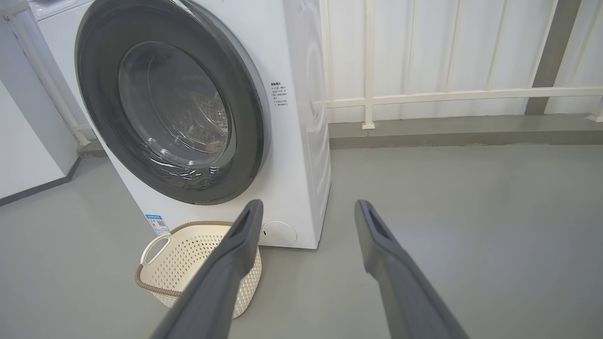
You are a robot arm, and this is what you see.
Q1. How much extra distance from the camera does the surface at x=319, y=240 have compared with the surface at x=496, y=317? Measure in inches.
A1. roughly 8.9 inches

Q2. Find the depth of the surface at x=342, y=146. Measure in inches.
A2. roughly 48.9 inches

Q3. Could you estimate how far the surface at x=115, y=78 is from the camera? Measure in inches.
A3. roughly 20.0 inches

Q4. Estimate depth: the surface at x=124, y=202. Measure in inches.
A4. roughly 42.9 inches

Q5. Please report the distance between the lens and the surface at x=505, y=292. Measure in inches.
A5. roughly 19.3 inches

Q6. Quick check: how far is the surface at x=342, y=146 from the surface at x=319, y=240? Measure in inches.
A6. roughly 26.6 inches

Q7. the depth at the surface at x=405, y=91? Measure in inches.
A7. roughly 45.5 inches

Q8. If you measured straight from the surface at x=505, y=292 to the surface at x=496, y=317 with a ruler, what would you get? Measure in inches.
A8. roughly 2.8 inches

